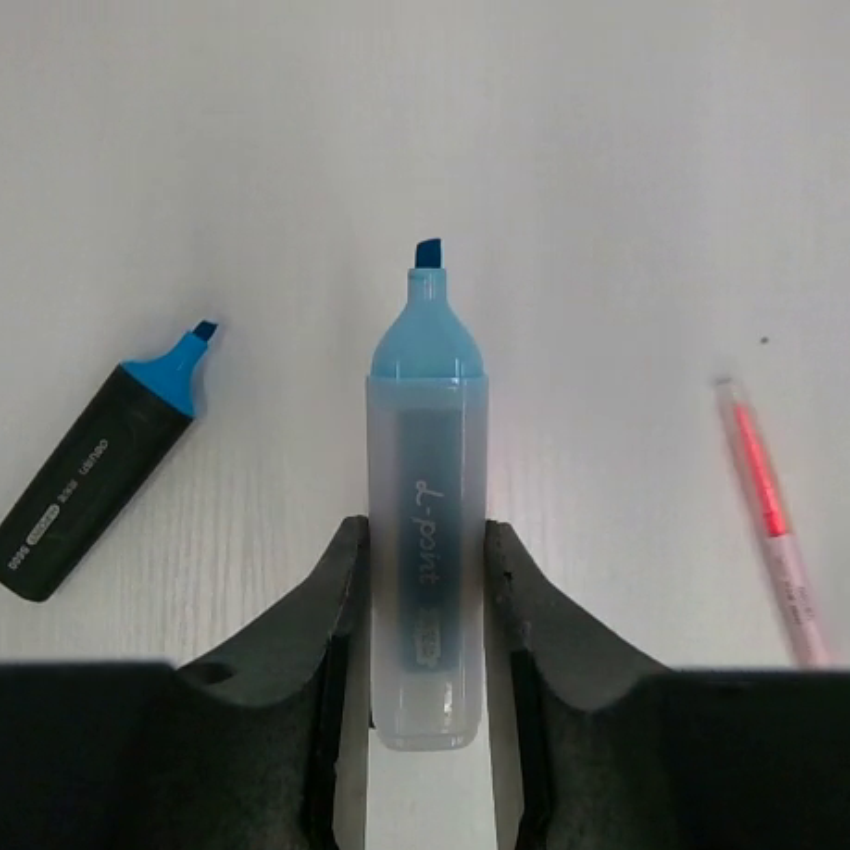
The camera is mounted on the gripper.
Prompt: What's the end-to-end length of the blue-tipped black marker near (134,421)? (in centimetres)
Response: 9.8 cm.

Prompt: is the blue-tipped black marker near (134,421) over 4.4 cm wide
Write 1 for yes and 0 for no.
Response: 0

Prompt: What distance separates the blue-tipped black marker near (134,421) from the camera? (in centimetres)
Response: 21.2 cm.

